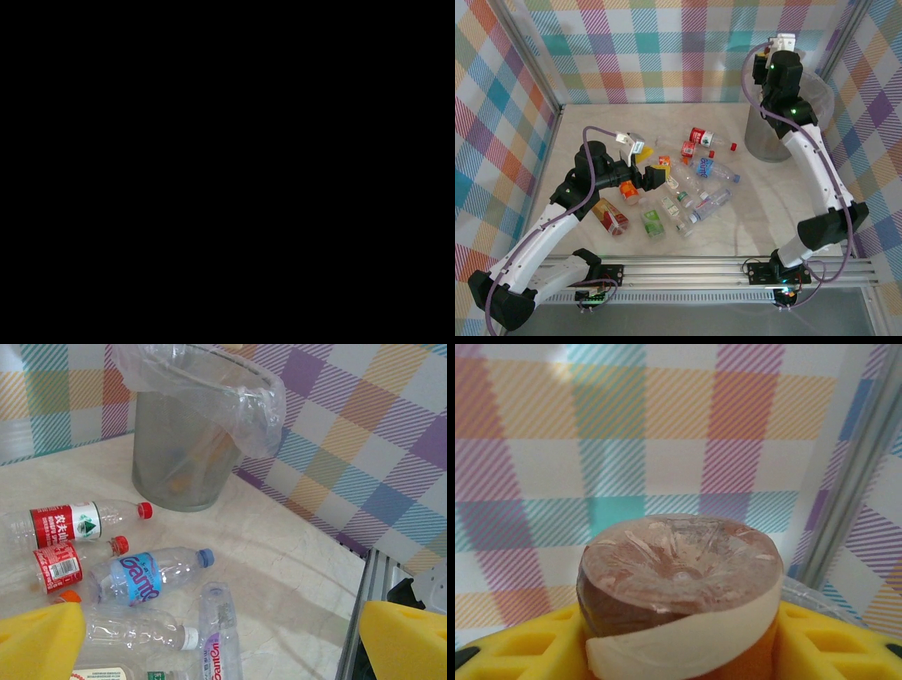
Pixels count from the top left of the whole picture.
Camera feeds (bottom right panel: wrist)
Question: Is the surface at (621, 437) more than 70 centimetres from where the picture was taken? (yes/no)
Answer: no

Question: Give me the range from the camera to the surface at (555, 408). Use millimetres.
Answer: The camera is 333 millimetres from the surface at (555, 408).

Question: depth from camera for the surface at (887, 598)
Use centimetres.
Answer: Looks like 42.2 centimetres.

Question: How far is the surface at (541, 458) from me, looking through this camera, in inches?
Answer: I'd estimate 14.3 inches.

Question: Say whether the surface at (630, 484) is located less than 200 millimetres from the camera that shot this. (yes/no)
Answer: no

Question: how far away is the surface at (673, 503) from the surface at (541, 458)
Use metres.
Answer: Around 0.197 metres, point to point.

